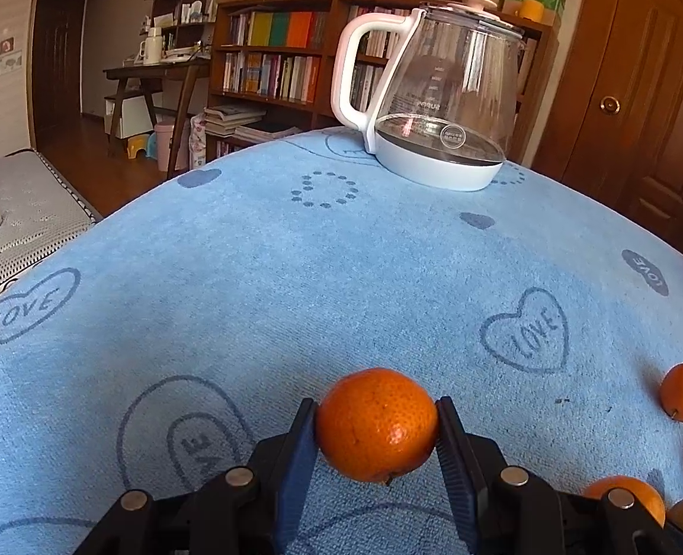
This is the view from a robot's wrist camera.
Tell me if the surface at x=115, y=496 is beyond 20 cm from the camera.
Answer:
no
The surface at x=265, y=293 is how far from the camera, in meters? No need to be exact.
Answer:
~0.19 m
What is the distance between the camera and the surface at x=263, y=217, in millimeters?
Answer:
~249 mm
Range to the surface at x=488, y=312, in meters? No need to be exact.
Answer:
~0.21 m
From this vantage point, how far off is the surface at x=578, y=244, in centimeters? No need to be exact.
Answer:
~30 cm
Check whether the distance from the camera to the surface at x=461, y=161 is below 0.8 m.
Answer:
yes
